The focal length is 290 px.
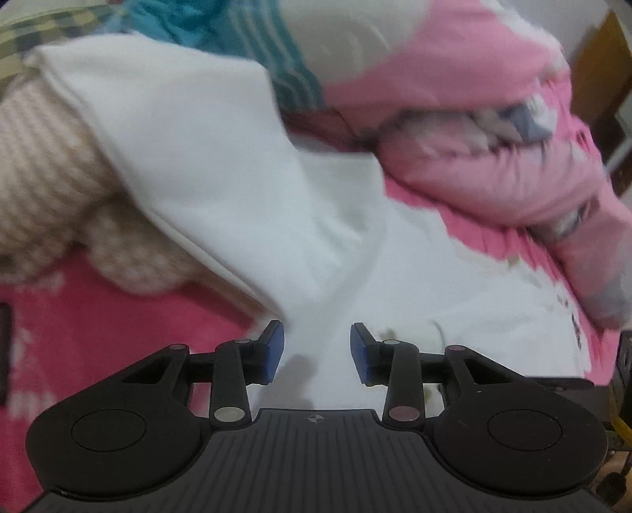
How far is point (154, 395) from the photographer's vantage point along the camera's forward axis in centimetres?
6.3

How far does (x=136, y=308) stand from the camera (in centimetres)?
15.6

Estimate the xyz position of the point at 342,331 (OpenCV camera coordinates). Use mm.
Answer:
(17, 51, 214)

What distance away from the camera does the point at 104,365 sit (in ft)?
0.422

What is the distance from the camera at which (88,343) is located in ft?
0.423

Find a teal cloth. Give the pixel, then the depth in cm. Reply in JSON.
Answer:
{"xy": [236, 23], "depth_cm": 22.7}

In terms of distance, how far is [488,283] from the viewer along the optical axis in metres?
0.338

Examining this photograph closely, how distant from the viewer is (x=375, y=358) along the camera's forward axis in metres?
0.102

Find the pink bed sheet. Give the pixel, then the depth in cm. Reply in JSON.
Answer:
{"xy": [98, 308], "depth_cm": 14.3}

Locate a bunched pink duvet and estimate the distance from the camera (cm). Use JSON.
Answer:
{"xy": [474, 157], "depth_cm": 38.2}

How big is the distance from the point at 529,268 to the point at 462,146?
9.05 inches

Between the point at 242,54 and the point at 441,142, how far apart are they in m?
0.276

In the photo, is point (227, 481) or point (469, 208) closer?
point (227, 481)

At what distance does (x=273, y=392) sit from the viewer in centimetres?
16.8

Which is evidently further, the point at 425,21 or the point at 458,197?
the point at 458,197

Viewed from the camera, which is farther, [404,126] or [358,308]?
[404,126]

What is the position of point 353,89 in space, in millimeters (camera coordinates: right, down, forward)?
(37, -191, 285)

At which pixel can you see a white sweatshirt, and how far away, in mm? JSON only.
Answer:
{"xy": [395, 276], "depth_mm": 274}

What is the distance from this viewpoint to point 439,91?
0.277m

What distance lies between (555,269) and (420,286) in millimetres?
454

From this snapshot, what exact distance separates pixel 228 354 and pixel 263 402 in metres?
0.089
